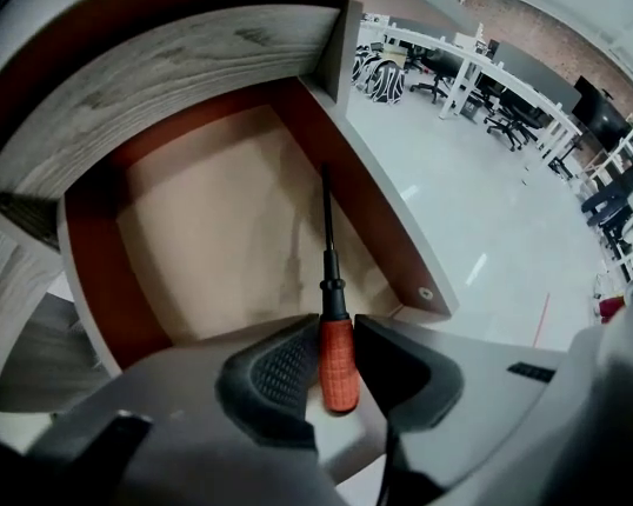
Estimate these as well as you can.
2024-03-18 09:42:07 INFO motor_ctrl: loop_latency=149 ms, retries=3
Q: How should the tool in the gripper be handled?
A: Hold it firmly by the handle and keep the tip pointed away from people.
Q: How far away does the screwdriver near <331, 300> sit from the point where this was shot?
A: Its depth is about 0.119 meters.
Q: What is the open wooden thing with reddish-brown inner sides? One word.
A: Drawer
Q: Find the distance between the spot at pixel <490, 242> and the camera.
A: I'd say 0.756 meters.
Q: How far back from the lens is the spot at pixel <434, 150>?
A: Its depth is about 1.050 meters.
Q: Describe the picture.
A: A gripper holds a screwdriver with a red handle over an open, empty drawer, with office desks and chairs in the background.
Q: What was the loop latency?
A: 149 ms
